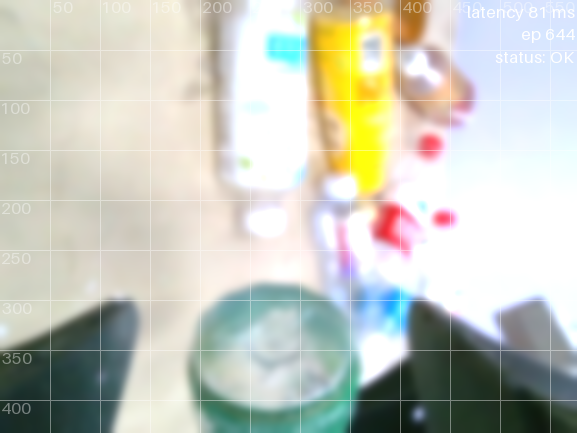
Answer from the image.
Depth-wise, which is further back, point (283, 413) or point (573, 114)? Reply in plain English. Checking point (283, 413) against point (573, 114), the farther from the camera turns out to be point (573, 114).
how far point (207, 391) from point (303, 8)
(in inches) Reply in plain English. The actual distance between point (207, 391) and point (303, 8) is close to 10 inches.
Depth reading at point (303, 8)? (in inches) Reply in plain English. From the look of it, point (303, 8) is 13 inches from the camera.
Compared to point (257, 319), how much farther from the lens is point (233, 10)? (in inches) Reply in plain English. Measured from the camera, point (233, 10) sits behind point (257, 319) by 6 inches.
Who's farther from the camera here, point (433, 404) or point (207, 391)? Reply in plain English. Of point (433, 404) and point (207, 391), the more remote from the camera is point (207, 391).
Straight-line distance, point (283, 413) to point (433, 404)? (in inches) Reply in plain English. The straight-line distance between point (283, 413) and point (433, 404) is 2 inches.
